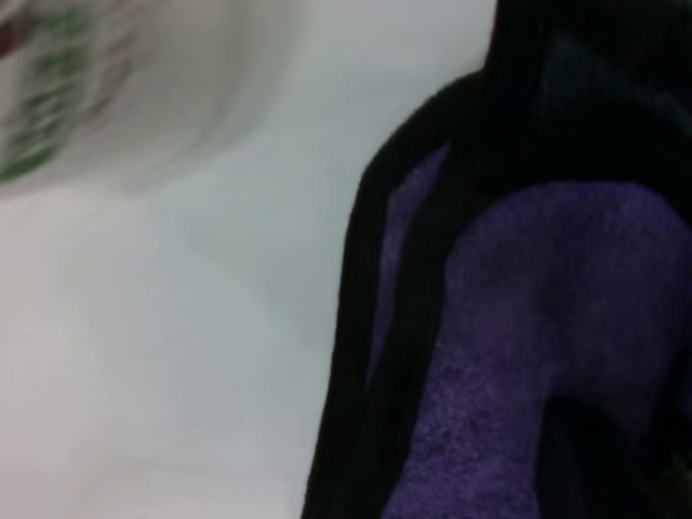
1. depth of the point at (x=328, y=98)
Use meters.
Roughly 0.131 meters
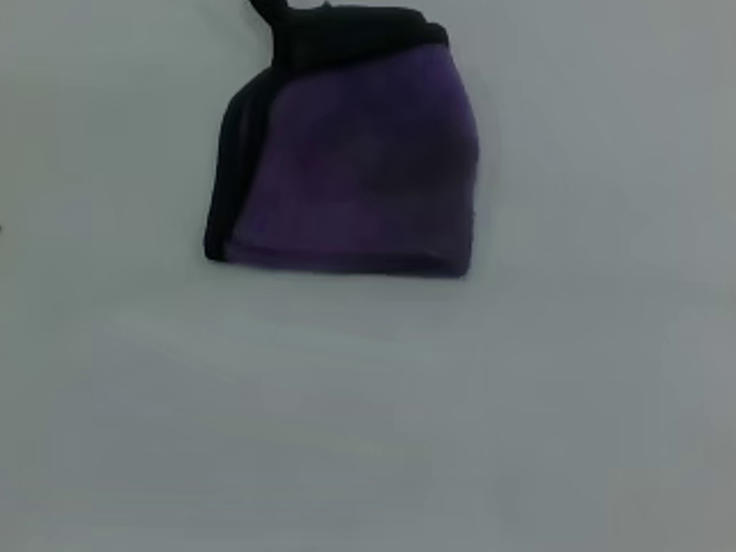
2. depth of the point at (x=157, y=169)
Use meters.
Roughly 0.593 meters
